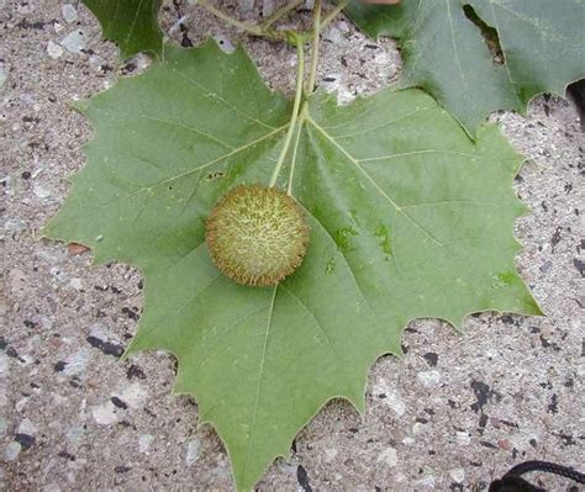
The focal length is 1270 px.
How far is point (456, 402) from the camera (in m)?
0.391
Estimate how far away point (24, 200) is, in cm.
40.0
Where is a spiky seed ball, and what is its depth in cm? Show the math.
Position in the image: (257, 234)
Edge pixels: (211, 211), (301, 259)
Size in the image = √((301 − 211)² + (259 − 211)²) = 102 px
Physical size ≈ 3.0 cm
Distance from the camera = focal length × physical size ÷ size in the image = 1270 × 3.0 ÷ 102 = 37.4 cm
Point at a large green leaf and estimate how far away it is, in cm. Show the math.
Position in the image: (353, 265)
Edge pixels: (68, 199), (523, 284)
Size in the image = √((523 − 68)² + (284 − 199)²) = 463 px
Physical size ≈ 14.1 cm
Distance from the camera = focal length × physical size ÷ size in the image = 1270 × 14.1 ÷ 463 = 38.7 cm
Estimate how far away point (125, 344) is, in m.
0.391
